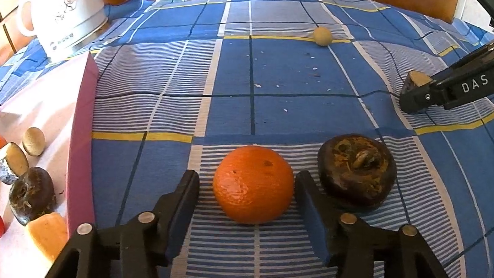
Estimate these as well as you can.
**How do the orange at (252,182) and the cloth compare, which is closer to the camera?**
The orange.

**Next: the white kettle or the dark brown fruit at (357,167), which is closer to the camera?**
The dark brown fruit.

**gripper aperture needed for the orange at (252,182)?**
Approximately 3.7 centimeters.

